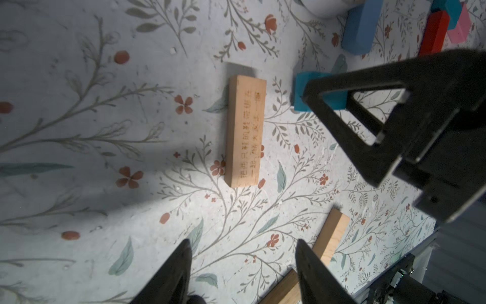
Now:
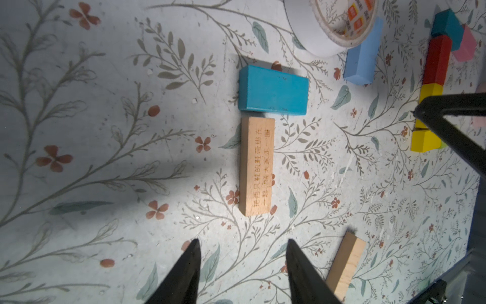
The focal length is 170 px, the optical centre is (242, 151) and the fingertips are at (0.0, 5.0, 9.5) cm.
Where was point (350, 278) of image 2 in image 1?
[333, 252]
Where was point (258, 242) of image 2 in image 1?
[244, 216]
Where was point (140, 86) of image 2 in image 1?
[102, 22]
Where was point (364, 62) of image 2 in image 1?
[364, 28]
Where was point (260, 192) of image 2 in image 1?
[247, 163]
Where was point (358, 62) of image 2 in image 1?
[358, 27]
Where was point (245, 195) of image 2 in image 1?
[231, 165]
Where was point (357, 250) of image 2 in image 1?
[341, 226]
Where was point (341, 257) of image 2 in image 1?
[325, 232]
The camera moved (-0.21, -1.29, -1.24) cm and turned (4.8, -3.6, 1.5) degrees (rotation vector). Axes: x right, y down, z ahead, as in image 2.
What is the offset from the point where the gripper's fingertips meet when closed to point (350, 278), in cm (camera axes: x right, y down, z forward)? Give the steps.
Match in image 1: (333, 252)
Lens distortion: small
Corrected for the turn = (333, 252) rotated by (-4.8, 3.6, -1.5) degrees = (356, 274)
Disparity in x = 356 - 350 = 6 px, too small to triangulate
Estimated depth ≈ 21.4 cm
Right of the camera ≈ 13.6 cm
Down from the camera ≈ 15.0 cm
From the fingertips = (right, down, depth) - fingertips = (13.6, 15.0, 21.4) - (0.0, 5.0, 9.5) = (13.6, 10.0, 11.9) cm
Between the fingers? no
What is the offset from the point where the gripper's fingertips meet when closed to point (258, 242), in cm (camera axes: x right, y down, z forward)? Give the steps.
Match in image 1: (244, 216)
Lens distortion: small
Corrected for the turn = (244, 216) rotated by (-4.8, 3.6, -1.5) degrees = (257, 233)
Disparity in y = 233 - 242 = -9 px, too small to triangulate
Estimated depth ≈ 16.0 cm
Right of the camera ≈ 1.5 cm
Down from the camera ≈ 7.9 cm
From the fingertips = (right, down, depth) - fingertips = (1.5, 7.9, 16.0) - (0.0, 5.0, 9.5) = (1.5, 2.9, 6.5) cm
Between the fingers? no
